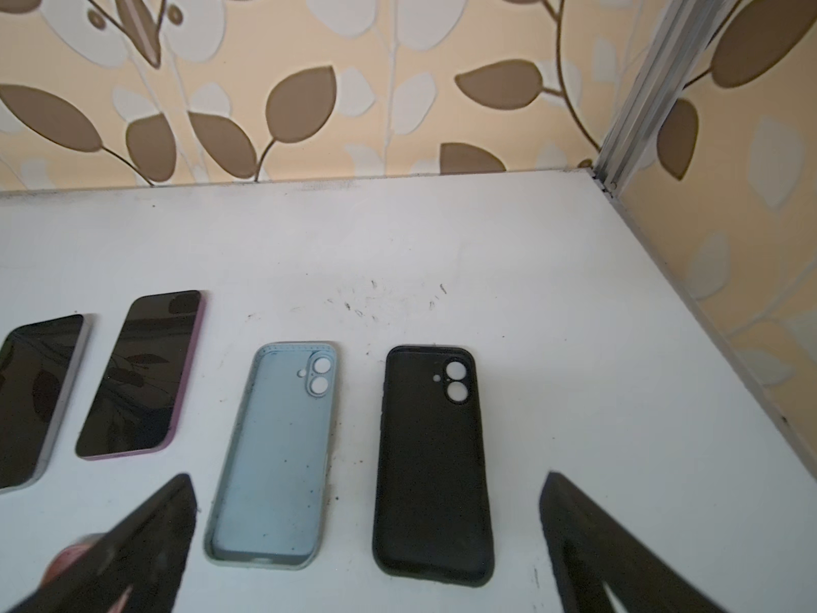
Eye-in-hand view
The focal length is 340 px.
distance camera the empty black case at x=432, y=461 Roughly 9.7 inches.
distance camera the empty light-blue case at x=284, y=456 Roughly 10.0 inches.
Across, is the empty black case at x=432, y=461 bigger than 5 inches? No
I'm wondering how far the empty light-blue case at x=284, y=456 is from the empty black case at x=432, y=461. roughly 4.3 inches
